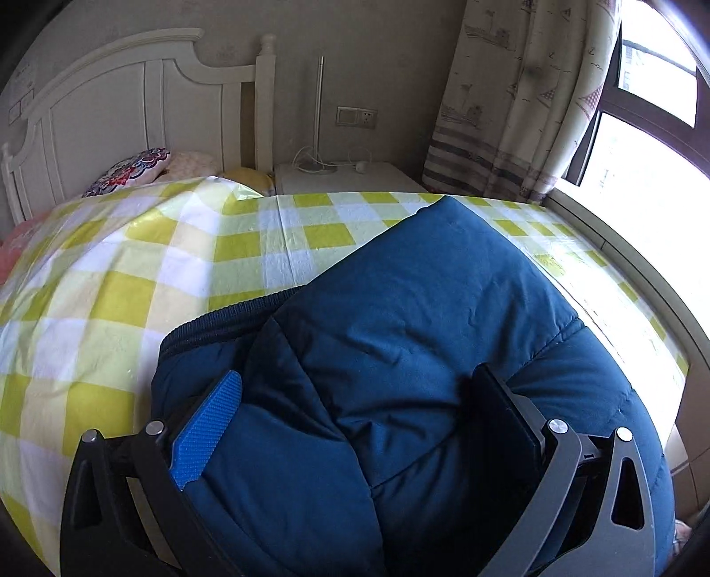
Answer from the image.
the spot at 225,262/the spot at 301,234 farther from lens = spot at 301,234
farther from viewpoint the spot at 408,502 vs the spot at 437,229 = spot at 437,229
distance from camera to the spot at 184,109 (mm) = 690
3D distance between the spot at 184,109 and the spot at 492,361 (mm) = 1156
measured depth of the spot at 492,361 (mm) = 96
viewer distance to the spot at 403,176 (mm) = 1001
real distance the spot at 403,176 to the spot at 225,262 (mm) = 909
